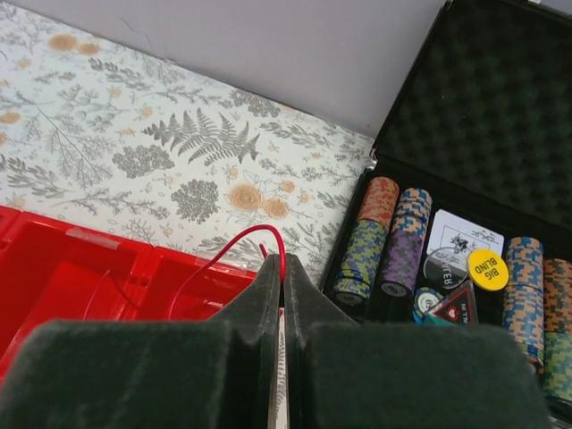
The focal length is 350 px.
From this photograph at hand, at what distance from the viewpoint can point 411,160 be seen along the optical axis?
0.447 metres

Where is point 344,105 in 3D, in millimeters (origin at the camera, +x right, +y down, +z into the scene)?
(84, -164, 507)

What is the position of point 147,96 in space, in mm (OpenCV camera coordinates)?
(-199, -175, 502)

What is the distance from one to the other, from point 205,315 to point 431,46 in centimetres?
35.8

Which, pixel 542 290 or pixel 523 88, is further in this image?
pixel 542 290

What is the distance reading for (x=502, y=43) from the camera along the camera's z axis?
334 mm

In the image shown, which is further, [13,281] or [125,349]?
[13,281]

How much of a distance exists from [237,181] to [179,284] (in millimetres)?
164

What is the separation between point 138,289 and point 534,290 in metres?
0.407

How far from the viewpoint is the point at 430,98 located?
1.280 feet

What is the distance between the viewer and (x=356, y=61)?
1.460 ft

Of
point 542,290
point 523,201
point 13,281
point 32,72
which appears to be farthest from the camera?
point 32,72

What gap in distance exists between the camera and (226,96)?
526 millimetres

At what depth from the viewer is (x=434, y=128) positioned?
0.411 meters

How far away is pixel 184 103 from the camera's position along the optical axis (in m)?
0.506

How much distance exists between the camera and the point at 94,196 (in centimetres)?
41.0

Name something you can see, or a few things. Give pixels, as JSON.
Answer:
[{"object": "red wire", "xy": [235, 239]}]

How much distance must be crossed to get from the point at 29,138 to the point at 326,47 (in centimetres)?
39.2
